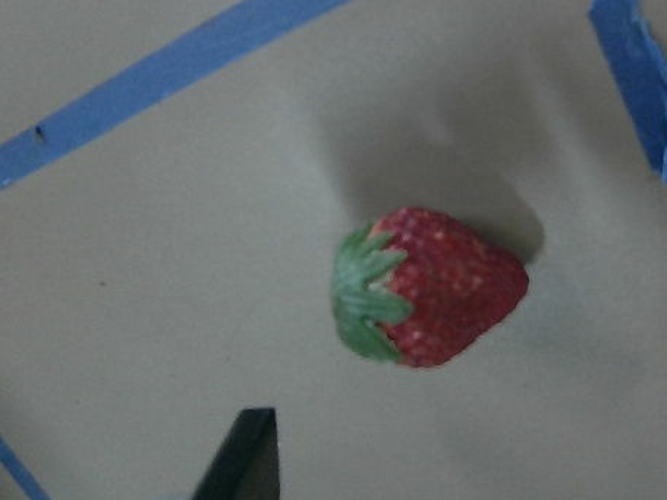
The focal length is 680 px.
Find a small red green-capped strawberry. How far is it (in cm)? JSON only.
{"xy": [422, 286], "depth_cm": 13.6}
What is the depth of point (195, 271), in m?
0.175
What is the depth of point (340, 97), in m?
0.145
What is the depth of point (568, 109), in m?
0.133
